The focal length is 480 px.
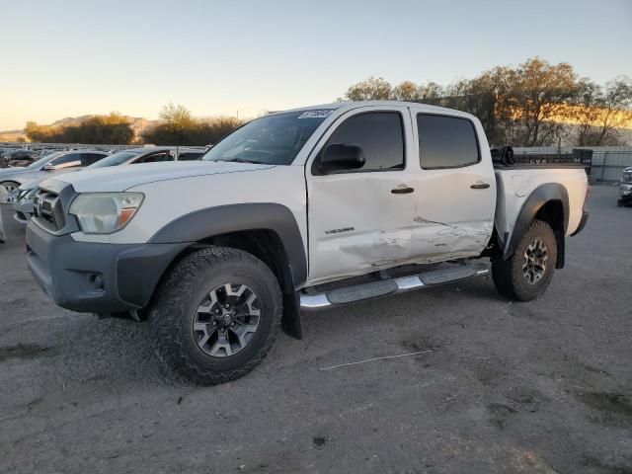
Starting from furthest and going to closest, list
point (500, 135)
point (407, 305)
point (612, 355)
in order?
point (500, 135) > point (407, 305) > point (612, 355)

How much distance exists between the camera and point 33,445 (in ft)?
8.29

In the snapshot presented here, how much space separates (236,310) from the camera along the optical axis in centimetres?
323

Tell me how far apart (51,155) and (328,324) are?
36.2 ft

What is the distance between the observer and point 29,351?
3.71 metres

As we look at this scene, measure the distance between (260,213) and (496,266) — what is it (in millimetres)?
2977

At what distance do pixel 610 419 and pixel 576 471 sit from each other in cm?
69

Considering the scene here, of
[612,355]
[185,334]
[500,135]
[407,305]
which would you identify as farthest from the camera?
[500,135]

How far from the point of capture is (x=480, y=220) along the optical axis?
15.0ft

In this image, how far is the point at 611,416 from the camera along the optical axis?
2908mm

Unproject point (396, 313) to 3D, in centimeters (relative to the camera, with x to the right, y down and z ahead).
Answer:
(80, 76, 473)

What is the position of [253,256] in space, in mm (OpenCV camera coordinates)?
(-439, 135, 3336)

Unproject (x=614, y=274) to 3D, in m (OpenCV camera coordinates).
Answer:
(4.00, 0.50, 6.39)

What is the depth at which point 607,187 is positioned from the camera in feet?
81.9

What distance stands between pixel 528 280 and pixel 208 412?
3.70 meters

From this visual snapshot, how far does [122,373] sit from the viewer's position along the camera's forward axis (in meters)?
3.37

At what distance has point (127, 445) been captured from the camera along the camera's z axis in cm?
255

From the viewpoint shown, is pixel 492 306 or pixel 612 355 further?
pixel 492 306

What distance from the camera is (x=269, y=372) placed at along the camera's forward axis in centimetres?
344

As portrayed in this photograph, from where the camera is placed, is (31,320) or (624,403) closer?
(624,403)

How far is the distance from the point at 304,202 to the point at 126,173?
1.23 m

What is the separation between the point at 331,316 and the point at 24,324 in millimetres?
2790

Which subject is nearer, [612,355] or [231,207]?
[231,207]
